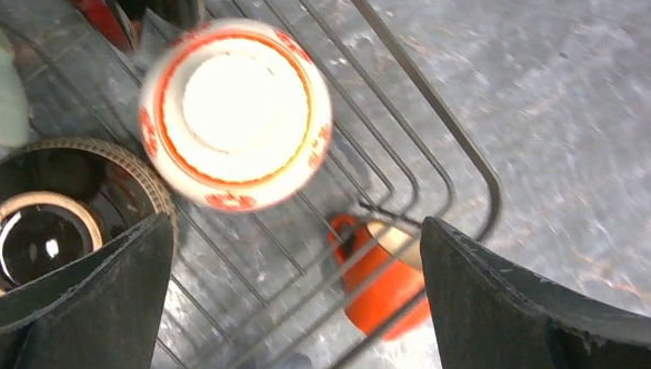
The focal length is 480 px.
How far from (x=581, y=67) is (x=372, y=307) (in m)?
0.234

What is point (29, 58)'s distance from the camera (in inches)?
10.98

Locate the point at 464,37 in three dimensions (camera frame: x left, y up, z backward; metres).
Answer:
(-0.096, 0.102, -0.333)

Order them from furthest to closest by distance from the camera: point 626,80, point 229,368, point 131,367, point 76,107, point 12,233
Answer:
point 626,80, point 229,368, point 76,107, point 12,233, point 131,367

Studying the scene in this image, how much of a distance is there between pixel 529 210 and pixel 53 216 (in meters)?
0.301

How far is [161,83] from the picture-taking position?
232 mm

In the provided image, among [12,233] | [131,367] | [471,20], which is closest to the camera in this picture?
[131,367]

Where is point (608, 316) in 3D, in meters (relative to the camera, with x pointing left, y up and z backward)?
(-0.045, -0.021, -0.079)

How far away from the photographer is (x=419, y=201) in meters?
0.333

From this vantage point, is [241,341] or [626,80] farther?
[626,80]

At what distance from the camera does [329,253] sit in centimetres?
32.1

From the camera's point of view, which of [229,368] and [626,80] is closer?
[229,368]

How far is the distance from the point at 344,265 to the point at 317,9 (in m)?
0.166

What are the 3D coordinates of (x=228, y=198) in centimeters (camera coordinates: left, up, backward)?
(5.2, -0.7, -25.2)

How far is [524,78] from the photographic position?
1.125ft

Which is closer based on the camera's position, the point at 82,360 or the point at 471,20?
the point at 82,360

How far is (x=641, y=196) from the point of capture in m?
0.366

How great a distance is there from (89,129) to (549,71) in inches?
12.39

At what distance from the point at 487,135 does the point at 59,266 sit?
0.275 m

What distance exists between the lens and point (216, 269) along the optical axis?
12.11 inches

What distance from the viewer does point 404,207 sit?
330 mm

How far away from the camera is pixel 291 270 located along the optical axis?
0.318 meters
